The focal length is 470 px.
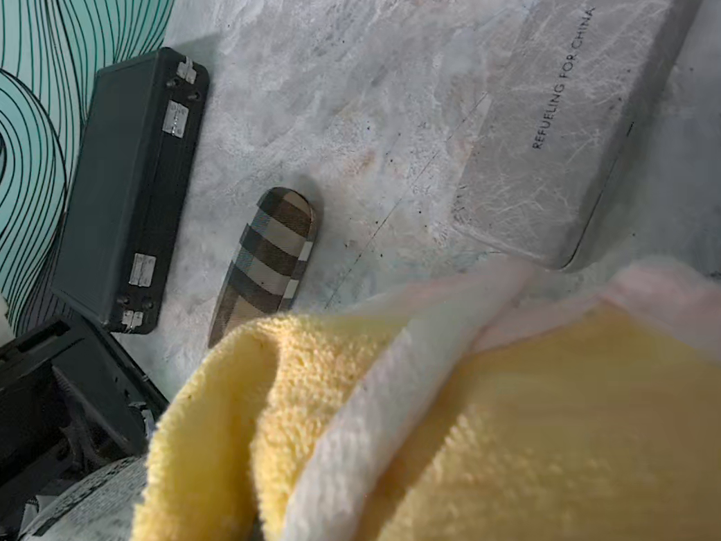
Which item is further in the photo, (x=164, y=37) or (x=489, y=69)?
(x=164, y=37)

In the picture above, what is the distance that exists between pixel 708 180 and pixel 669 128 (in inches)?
1.22

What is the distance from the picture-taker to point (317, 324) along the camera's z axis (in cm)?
9.1

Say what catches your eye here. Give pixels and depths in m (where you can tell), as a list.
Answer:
- yellow cloth [568, 499]
- black box [131, 187]: 0.485 m
- plaid case [270, 260]: 0.365 m
- flat grey case [589, 80]: 0.242 m

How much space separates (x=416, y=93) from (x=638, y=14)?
0.145m

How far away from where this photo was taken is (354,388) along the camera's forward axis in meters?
0.081

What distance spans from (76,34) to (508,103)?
2.038 feet

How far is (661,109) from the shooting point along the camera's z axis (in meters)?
0.252

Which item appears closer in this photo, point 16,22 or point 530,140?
point 530,140

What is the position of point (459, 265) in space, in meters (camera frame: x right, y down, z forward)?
(0.060, -0.003, 0.302)

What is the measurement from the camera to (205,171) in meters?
0.515

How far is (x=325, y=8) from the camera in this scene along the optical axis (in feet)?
1.404

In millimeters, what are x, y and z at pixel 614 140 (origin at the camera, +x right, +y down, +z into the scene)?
(118, -57, 235)

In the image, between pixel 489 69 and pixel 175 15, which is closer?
pixel 489 69

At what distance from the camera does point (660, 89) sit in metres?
0.250

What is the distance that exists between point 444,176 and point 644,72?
12.0 centimetres

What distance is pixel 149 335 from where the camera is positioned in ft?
1.742

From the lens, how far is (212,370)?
87 millimetres
